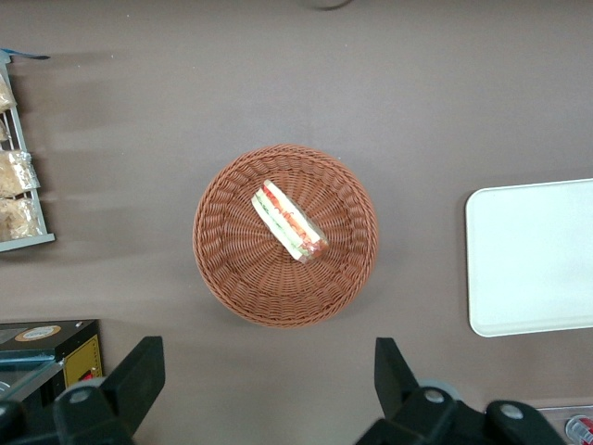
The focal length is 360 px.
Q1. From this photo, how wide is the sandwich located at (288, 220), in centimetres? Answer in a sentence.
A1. The real width of the sandwich located at (288, 220) is roughly 5 centimetres.

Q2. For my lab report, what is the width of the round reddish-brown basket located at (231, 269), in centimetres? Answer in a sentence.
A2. The real width of the round reddish-brown basket located at (231, 269) is roughly 29 centimetres.

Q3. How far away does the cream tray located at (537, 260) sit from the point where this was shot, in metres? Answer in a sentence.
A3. From the lens, the cream tray located at (537, 260) is about 0.63 metres away.

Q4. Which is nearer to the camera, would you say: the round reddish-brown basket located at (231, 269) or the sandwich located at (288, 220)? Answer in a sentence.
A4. Looking at the round reddish-brown basket located at (231, 269) and the sandwich located at (288, 220), the camera sits closer to the sandwich.

